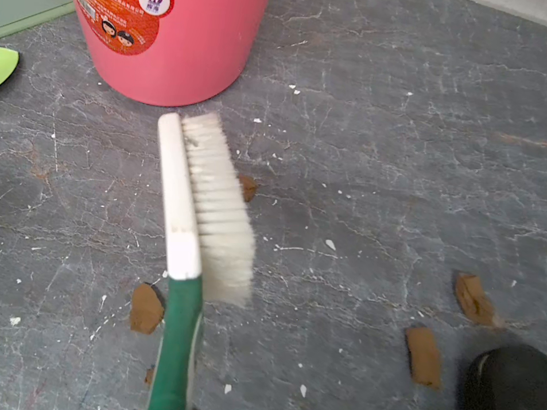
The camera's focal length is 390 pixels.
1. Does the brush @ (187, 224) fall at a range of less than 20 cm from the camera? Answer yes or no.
yes
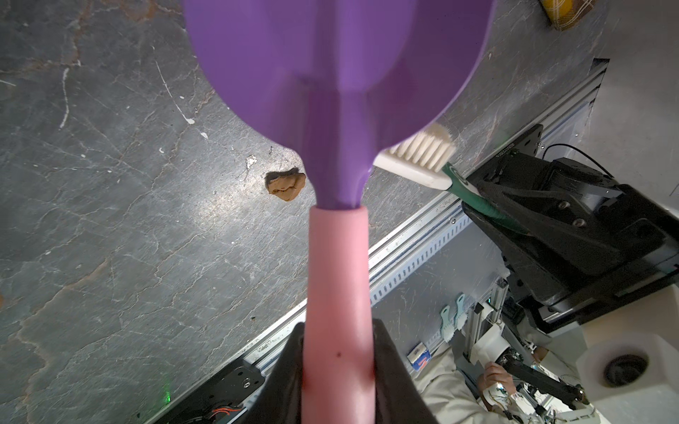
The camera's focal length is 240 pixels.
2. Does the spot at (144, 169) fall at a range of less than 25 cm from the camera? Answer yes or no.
yes
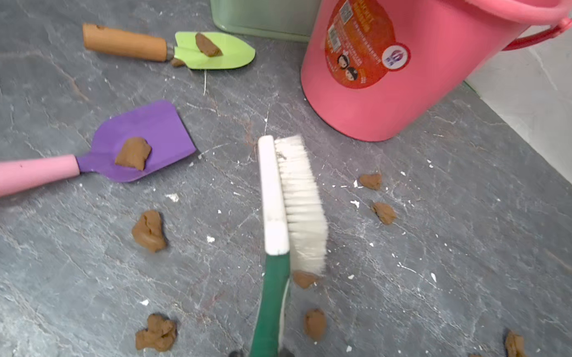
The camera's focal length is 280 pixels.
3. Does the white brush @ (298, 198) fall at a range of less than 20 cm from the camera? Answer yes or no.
yes
